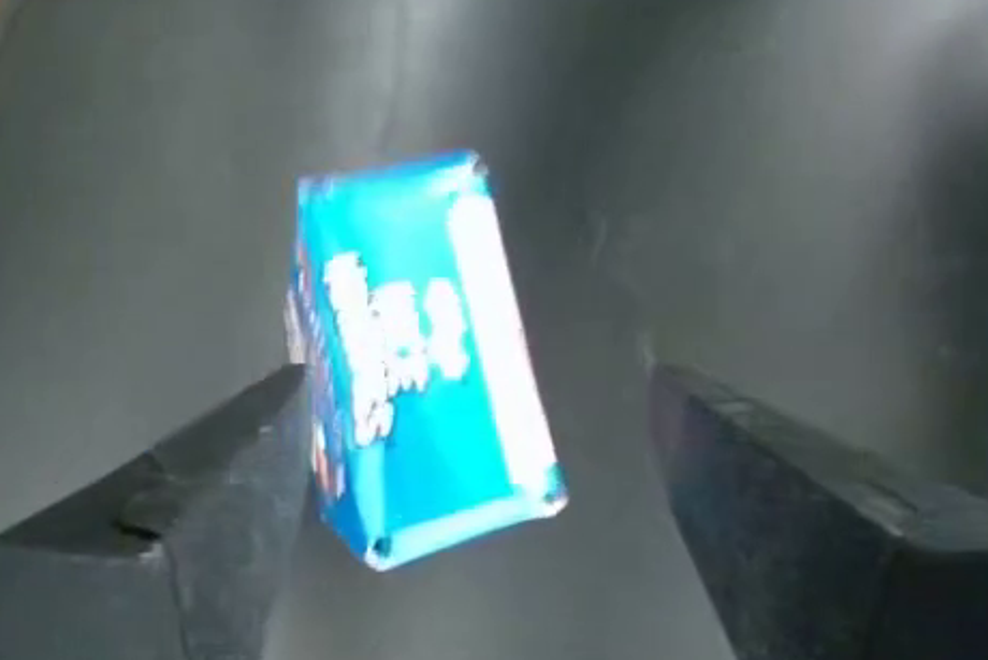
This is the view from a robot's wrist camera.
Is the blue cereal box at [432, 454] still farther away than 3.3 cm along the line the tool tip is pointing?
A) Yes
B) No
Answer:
B
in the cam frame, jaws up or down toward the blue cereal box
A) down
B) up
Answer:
A
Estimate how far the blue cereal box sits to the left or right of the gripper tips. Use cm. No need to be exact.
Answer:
Left 1 cm.
